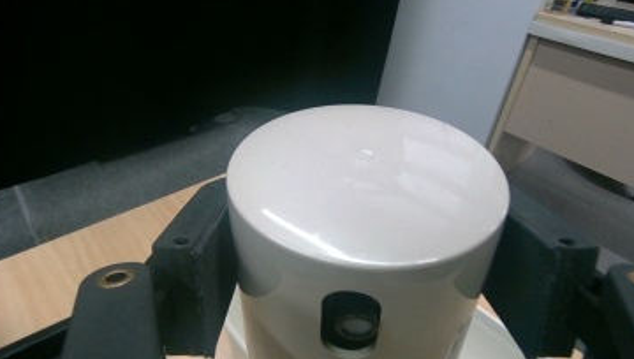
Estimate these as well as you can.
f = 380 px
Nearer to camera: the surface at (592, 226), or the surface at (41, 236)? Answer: The surface at (41, 236).
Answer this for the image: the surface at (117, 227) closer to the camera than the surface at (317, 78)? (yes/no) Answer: Yes.
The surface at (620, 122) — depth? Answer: Approx. 3.8 feet.
